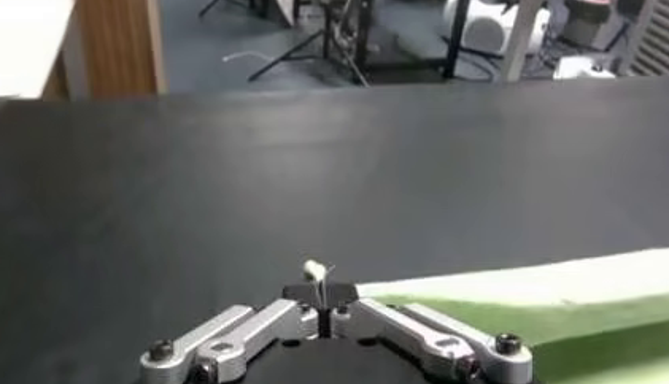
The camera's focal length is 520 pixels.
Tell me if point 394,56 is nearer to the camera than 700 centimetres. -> yep
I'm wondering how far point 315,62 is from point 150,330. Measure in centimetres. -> 244.2 centimetres
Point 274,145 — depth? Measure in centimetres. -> That's 47.0 centimetres.
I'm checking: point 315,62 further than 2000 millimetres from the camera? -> yep
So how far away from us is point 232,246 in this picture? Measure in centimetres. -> I'd estimate 35.9 centimetres.
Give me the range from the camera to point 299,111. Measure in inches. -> Maybe 20.6 inches.
